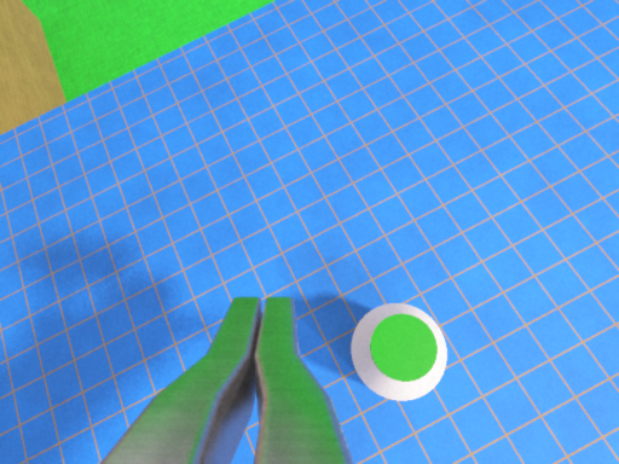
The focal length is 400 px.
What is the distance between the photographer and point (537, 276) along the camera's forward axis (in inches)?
11.20

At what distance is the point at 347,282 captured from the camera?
0.984 ft

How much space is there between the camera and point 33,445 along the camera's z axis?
291 millimetres

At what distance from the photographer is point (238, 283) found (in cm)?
31.0

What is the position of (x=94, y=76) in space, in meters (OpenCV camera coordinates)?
(-0.729, -0.528, 1.375)

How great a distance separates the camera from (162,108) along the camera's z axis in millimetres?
374

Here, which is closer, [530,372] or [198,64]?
[530,372]

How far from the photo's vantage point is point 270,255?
0.31 metres

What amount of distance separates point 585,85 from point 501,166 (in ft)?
0.33

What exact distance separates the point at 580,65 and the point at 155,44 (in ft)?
4.57

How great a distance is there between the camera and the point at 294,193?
329 mm

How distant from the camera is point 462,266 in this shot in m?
0.29

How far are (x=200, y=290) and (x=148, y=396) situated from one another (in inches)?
3.26

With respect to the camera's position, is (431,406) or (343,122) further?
(343,122)

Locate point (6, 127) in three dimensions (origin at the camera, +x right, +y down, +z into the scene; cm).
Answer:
(-69.2, -23.9, 92.5)

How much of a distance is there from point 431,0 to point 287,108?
170mm

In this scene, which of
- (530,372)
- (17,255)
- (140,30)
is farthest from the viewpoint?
(140,30)
